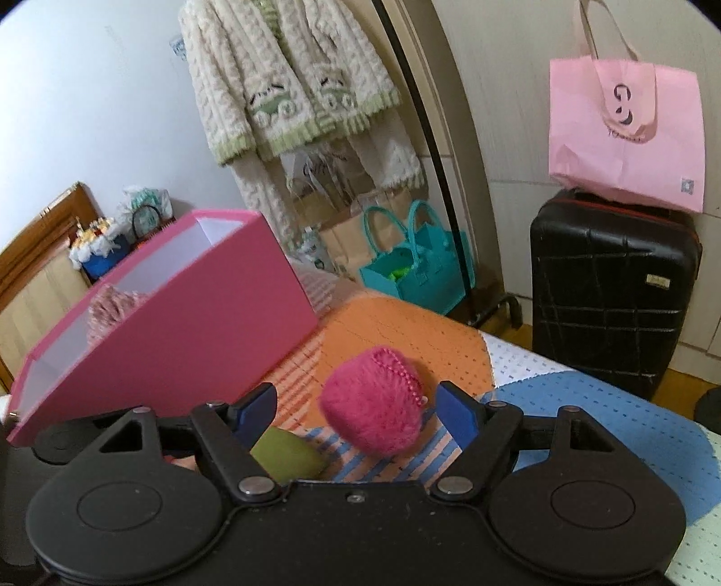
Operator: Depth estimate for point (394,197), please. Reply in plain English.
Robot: Maybe 1.03 m.
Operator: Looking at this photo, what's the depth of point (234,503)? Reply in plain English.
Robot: That's 0.05 m.
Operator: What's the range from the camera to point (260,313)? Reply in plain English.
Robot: I'd estimate 0.24 m.
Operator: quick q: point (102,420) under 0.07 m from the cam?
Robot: Nope.
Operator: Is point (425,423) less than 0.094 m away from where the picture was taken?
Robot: Nope.
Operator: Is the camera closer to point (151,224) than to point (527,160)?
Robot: Nope.
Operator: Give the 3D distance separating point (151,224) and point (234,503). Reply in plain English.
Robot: Just about 1.38 m.
